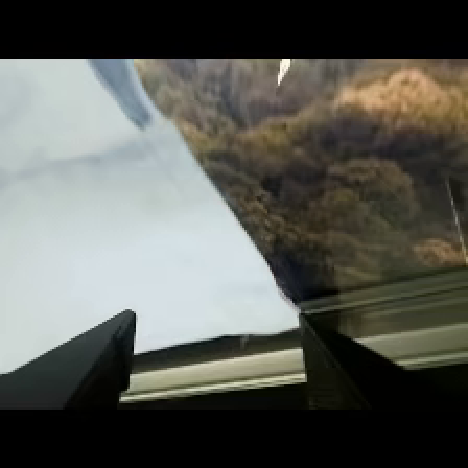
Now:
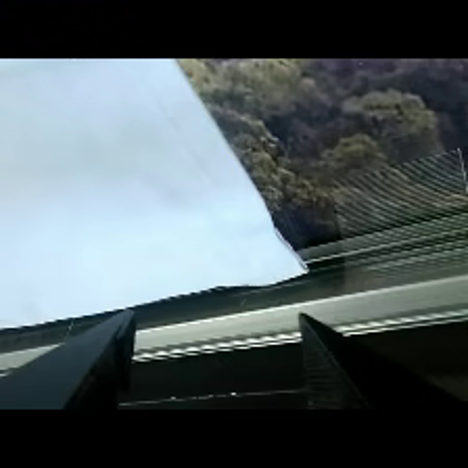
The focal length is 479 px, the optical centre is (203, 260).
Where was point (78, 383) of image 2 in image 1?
on the gripper
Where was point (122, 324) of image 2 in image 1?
on the gripper
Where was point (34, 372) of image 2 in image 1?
on the gripper
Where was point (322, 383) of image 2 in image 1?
on the gripper
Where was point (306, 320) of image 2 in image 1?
on the gripper
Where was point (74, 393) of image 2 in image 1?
on the gripper
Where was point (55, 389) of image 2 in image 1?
on the gripper
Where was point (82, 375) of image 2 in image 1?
on the gripper
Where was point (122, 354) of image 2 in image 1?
on the gripper
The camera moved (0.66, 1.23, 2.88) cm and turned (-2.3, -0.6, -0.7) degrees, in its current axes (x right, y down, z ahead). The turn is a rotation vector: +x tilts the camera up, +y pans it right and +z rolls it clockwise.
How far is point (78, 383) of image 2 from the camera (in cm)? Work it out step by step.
Same point in image 1: it moves with the camera, so can't triangulate
Depth: about 11.3 cm
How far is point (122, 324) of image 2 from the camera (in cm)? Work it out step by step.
Same point in image 1: it moves with the camera, so can't triangulate
Depth: about 14.9 cm
